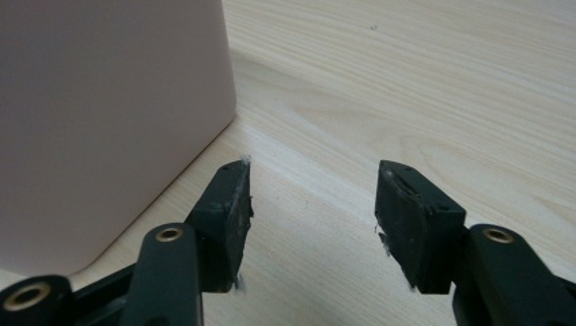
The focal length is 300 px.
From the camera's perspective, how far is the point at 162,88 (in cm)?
13.6

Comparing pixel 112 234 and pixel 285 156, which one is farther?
pixel 285 156

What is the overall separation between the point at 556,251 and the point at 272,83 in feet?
0.656

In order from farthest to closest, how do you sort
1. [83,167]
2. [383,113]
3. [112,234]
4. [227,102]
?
[383,113] → [227,102] → [112,234] → [83,167]

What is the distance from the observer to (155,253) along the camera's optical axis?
0.204ft

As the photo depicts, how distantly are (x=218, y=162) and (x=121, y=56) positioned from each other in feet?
0.283

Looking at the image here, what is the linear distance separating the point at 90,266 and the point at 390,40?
274 mm

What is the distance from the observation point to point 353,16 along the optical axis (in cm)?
28.2

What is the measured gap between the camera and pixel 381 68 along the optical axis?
0.238 m

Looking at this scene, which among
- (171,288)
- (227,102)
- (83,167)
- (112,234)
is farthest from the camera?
(227,102)

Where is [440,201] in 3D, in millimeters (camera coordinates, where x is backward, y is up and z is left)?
(-73, -10, -38)

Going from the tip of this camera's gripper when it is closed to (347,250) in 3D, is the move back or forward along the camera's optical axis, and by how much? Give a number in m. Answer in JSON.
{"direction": "forward", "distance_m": 0.041}

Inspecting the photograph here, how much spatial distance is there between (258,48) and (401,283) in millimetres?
208

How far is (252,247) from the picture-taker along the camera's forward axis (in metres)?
0.154

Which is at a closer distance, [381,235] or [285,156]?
[381,235]

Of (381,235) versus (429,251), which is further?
(381,235)

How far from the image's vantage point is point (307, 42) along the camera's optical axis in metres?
0.258

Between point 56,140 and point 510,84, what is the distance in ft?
0.942

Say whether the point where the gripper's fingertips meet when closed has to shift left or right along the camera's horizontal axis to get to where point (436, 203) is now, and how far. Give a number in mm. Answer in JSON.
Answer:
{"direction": "right", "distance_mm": 28}

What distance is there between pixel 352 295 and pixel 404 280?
2.7cm

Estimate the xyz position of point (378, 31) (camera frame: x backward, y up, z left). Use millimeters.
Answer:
(-268, 119, -83)

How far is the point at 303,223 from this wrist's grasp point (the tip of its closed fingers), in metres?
0.056

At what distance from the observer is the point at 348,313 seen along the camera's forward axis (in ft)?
0.447

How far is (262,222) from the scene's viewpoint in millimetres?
162

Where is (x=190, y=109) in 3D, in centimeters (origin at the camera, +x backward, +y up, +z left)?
(-16.0, 2.9, 5.2)

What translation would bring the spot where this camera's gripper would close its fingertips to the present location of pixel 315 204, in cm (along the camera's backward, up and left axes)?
(-5.6, -1.7, -0.7)

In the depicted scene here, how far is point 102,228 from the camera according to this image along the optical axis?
0.142m
